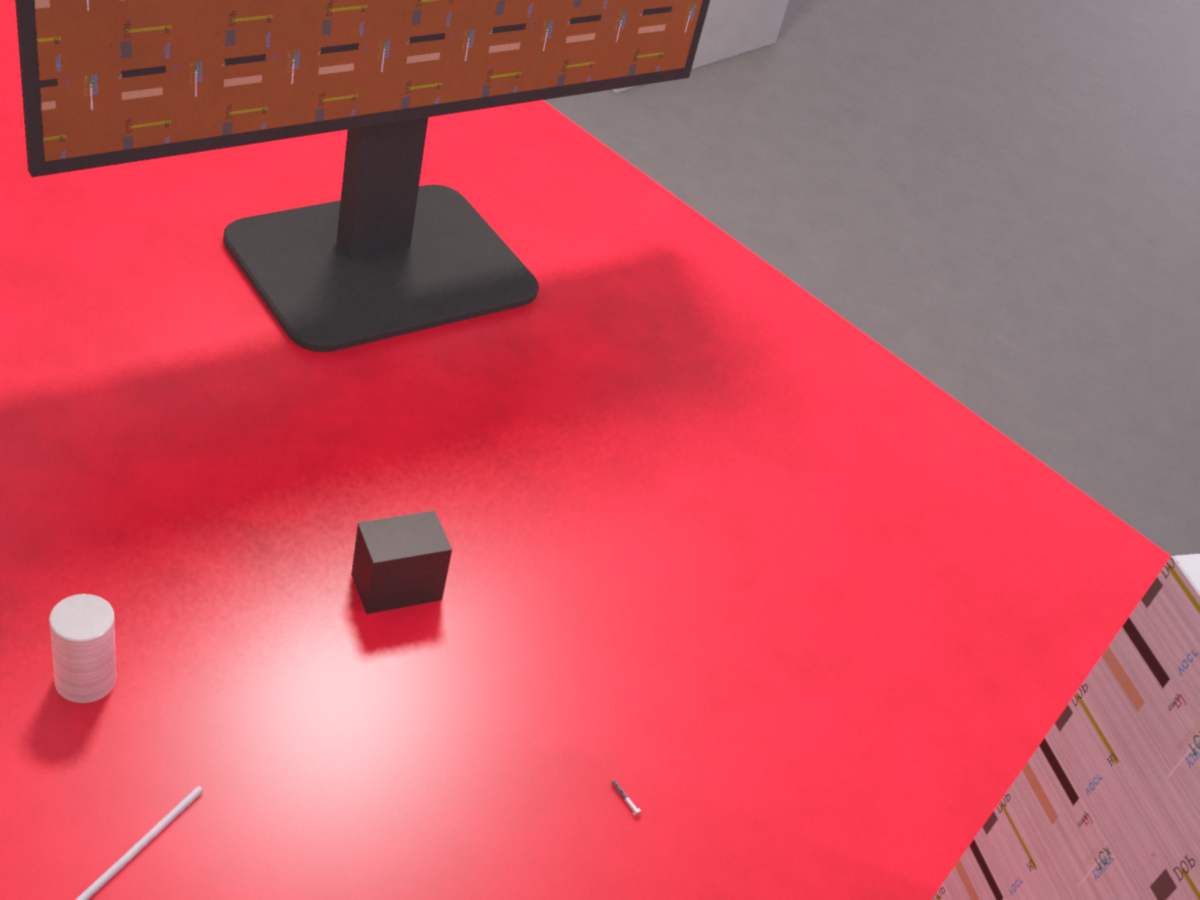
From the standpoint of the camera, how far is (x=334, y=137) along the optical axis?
130.2cm

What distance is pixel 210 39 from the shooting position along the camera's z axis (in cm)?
94.5

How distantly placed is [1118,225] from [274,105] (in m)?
2.590

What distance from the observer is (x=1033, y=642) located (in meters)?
1.017

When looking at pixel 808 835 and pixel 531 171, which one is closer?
pixel 808 835

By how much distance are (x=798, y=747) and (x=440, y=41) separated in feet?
1.843

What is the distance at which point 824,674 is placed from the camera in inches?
37.60

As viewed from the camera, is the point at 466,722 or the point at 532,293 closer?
the point at 466,722

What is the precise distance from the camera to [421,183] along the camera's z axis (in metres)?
1.277

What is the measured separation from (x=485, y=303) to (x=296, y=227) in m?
0.170

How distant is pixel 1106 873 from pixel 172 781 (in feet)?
1.611

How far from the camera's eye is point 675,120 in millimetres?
3122

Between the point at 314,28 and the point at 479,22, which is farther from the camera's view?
the point at 479,22

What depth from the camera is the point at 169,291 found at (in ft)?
3.612

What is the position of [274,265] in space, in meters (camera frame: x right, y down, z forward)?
(-0.257, -0.145, 1.134)

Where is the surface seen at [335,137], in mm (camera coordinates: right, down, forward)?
(-240, -283, 1302)

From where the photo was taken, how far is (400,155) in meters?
1.116
